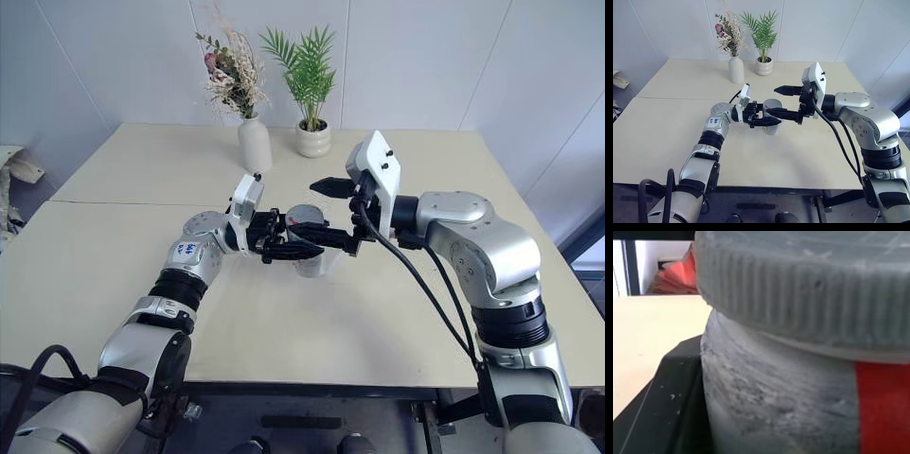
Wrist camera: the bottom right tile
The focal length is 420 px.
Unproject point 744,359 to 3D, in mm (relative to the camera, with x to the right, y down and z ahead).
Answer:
(-2, 2, 61)

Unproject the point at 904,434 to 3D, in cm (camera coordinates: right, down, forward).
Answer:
(1.9, 1.2, 5.5)

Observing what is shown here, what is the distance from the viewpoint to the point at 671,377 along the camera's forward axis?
0.074 metres

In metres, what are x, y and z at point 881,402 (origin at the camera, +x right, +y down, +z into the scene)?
(0.016, 0.008, 0.055)

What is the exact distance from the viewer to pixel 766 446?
0.199 ft

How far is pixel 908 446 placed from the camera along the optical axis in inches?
2.19

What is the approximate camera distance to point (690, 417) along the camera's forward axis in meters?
0.069

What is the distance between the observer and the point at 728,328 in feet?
0.206

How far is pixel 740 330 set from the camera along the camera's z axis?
0.200ft

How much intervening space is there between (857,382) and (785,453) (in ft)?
0.047

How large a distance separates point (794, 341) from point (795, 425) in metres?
0.012

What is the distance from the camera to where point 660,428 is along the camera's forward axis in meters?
0.066

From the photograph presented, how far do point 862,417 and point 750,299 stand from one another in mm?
21

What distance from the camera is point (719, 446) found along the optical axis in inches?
2.74

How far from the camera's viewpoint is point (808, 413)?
57 millimetres
